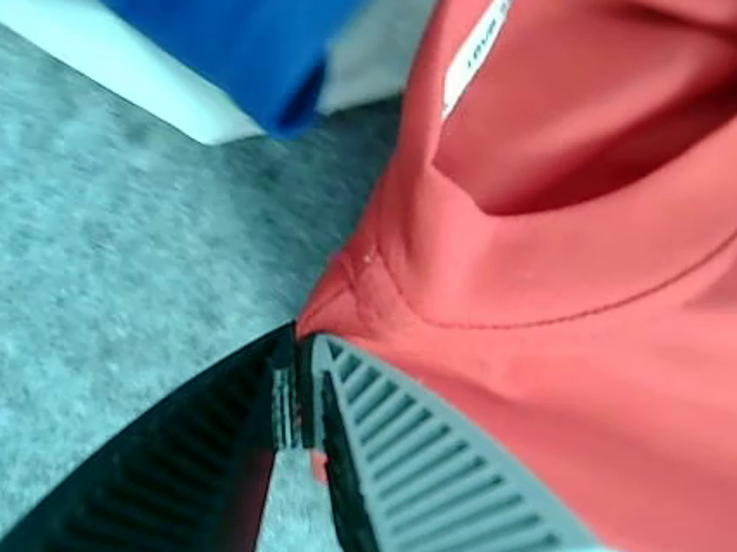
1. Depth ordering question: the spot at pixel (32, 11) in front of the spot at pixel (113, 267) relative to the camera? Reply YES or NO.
YES
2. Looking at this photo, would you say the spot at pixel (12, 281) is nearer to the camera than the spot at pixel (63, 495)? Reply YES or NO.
NO
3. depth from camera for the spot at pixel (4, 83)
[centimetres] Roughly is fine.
~16 cm
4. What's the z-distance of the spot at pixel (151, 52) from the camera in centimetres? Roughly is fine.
~15 cm
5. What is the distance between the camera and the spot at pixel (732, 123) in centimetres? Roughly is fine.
~16 cm
